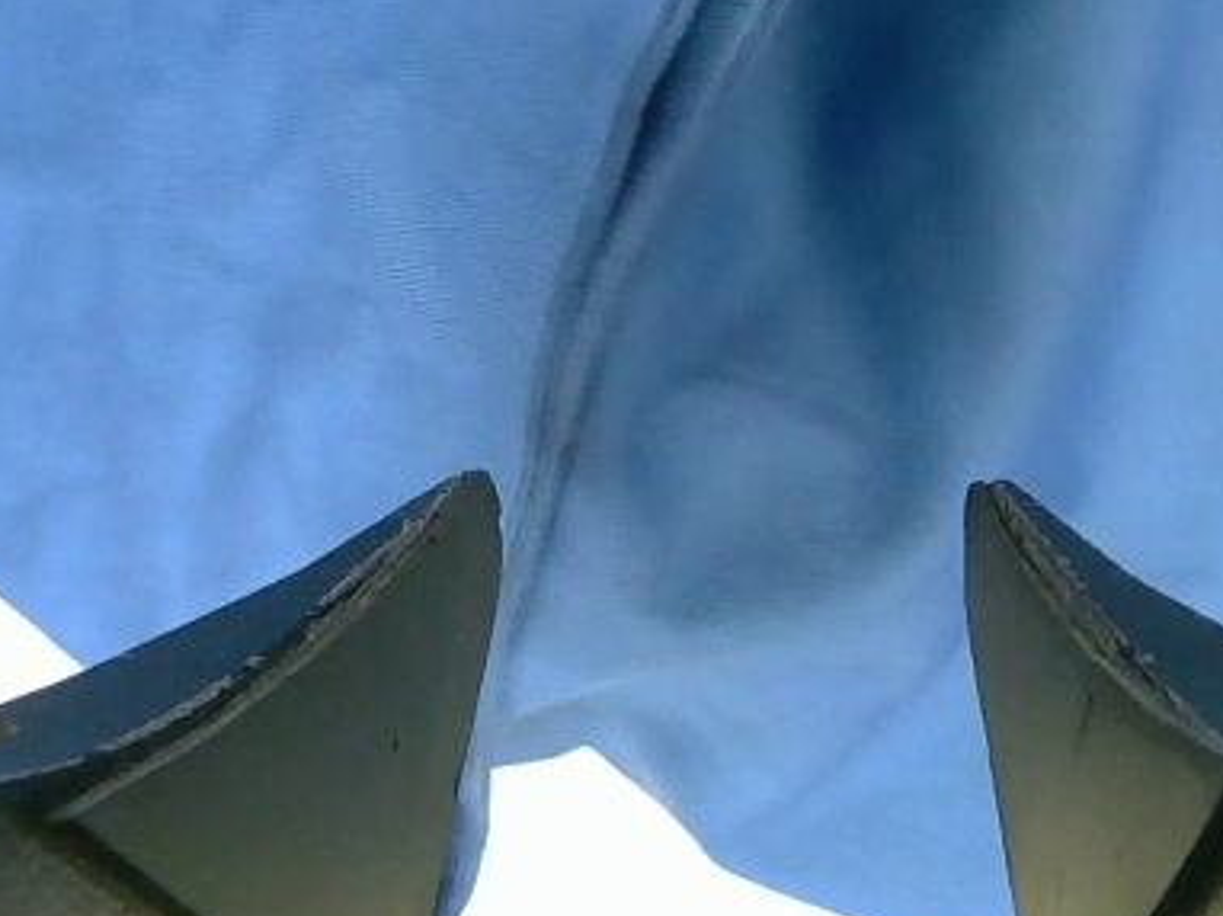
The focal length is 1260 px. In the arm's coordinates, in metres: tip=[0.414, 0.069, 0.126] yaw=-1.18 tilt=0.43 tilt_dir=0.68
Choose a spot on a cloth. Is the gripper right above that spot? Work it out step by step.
Cloth: at (1202, 152)
Going straight down, the gripper lands at: (804, 281)
Offset right in the picture ≈ 0.061 m
Offset up in the picture ≈ 0.024 m
Picture right, in the arm's axes = (cos(yaw), sin(yaw)) = (cos(-1.18), sin(-1.18)) = (0.381, -0.925)
Picture up, in the arm's axes = (-sin(yaw), cos(yaw)) = (0.925, 0.381)
Move = offset right × picture right + offset up × picture up = 0.061 × (0.381, -0.925) + 0.024 × (0.925, 0.381) = (0.045, -0.047) m
Goal = tip + move = (0.414, 0.069) + (0.045, -0.047) = (0.459, 0.022) m
Length of the move = √(0.045² + (-0.047)²) = 0.065 m
Lined up (within 0.02 m)? 0.065 ≥ 0.02, so no
